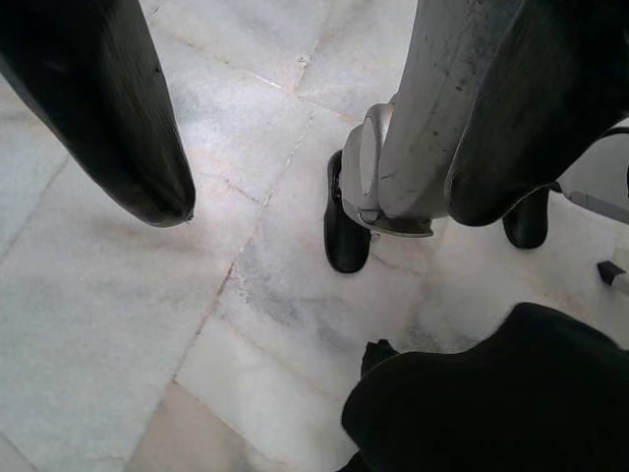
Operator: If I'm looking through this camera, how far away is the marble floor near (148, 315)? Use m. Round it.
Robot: 0.58 m
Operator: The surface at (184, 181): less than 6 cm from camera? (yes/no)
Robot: no
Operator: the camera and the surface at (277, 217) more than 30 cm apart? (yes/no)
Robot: yes
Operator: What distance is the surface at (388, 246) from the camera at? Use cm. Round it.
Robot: 60 cm
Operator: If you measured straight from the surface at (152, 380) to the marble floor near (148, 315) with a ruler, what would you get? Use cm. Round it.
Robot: 10 cm
